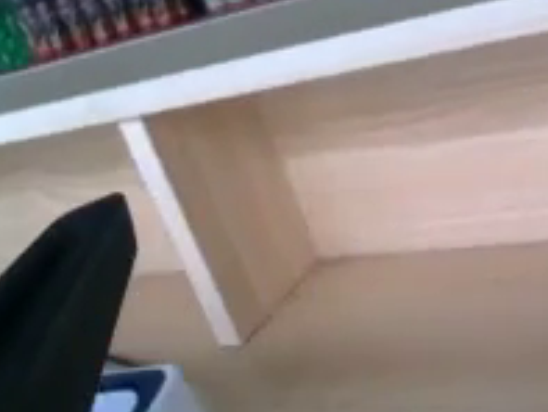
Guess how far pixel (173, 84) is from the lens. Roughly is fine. Approximately 20 in.
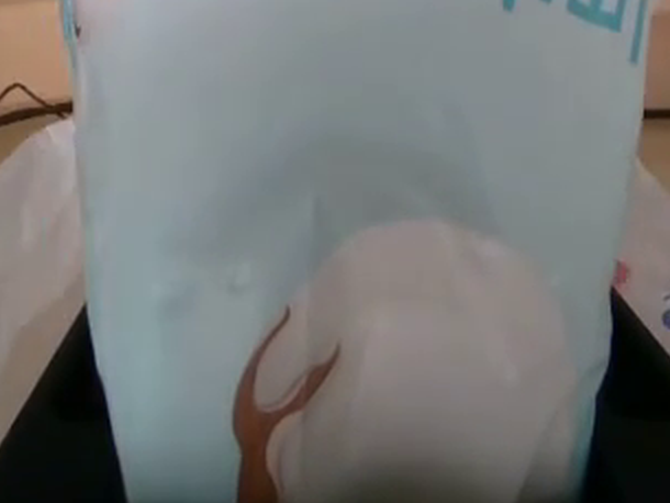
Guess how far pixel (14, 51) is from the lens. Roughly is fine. Approximately 20 in.
